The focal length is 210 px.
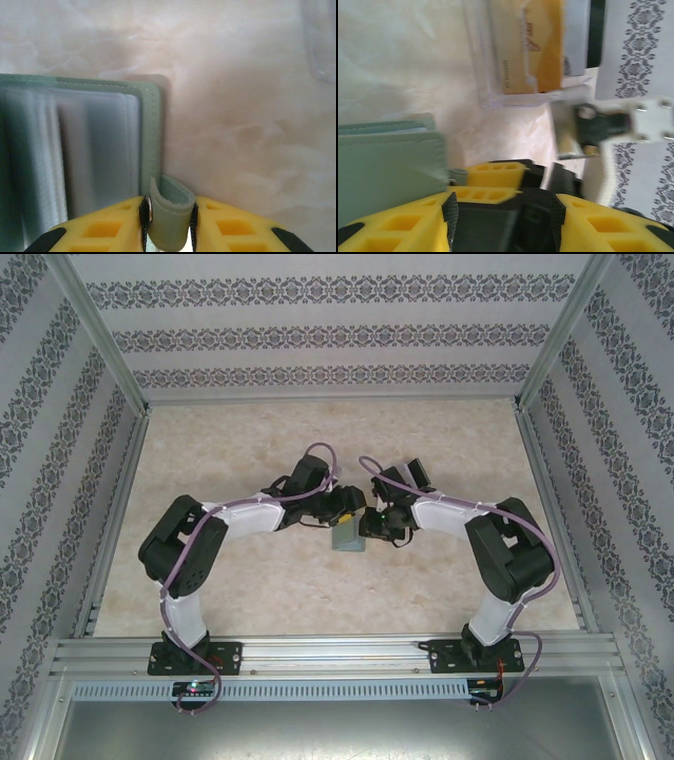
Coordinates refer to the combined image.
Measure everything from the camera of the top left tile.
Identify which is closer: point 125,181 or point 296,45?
point 296,45

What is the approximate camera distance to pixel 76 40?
0.315 feet

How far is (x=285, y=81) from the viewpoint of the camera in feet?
0.222

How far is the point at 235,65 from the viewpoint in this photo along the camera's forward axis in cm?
7.2

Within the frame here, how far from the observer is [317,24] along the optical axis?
6.1 centimetres

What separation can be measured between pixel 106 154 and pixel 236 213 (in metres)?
0.063

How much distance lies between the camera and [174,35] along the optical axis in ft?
0.256

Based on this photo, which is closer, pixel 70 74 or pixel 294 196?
pixel 294 196

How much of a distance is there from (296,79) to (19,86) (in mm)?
127

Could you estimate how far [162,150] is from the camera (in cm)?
9.2

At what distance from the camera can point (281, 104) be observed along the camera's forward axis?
7.0 centimetres

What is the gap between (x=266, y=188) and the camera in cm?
7.9

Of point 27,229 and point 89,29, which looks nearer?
point 89,29

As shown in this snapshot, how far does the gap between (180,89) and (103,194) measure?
0.067 m

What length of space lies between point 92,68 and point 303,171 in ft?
0.318

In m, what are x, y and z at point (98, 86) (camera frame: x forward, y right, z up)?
(0.094, -0.032, 0.019)

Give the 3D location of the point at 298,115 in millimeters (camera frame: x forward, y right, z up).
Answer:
(69, 44, 4)
